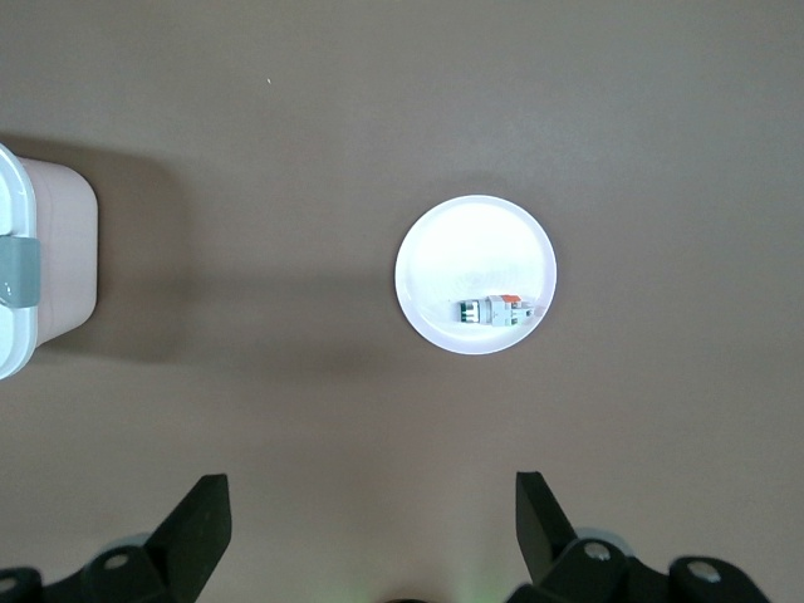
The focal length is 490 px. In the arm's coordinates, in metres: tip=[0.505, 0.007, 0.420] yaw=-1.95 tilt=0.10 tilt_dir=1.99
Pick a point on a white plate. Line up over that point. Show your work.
White plate: pixel (475, 248)
Where the gripper would land: (416, 287)
Error right in the image ≈ 0.069 m
Error up in the image ≈ 0.047 m
Image right, in the arm's axes = (cos(yaw), sin(yaw)) = (cos(-1.95), sin(-1.95)) = (-0.370, -0.929)
Image up, in the arm's axes = (-sin(yaw), cos(yaw)) = (0.929, -0.370)
Move = error right * image right + error up * image up = 0.069 * (-0.370, -0.929) + 0.047 * (0.929, -0.370) = (0.018, -0.081) m
Goal = tip + move = (0.505, 0.007) + (0.018, -0.081) = (0.523, -0.074) m
Length of the move = sqrt(0.018^2 + (-0.081)^2) = 0.083 m
Lined up before moving (within 0.02 m)? 0.083 >= 0.02, so no
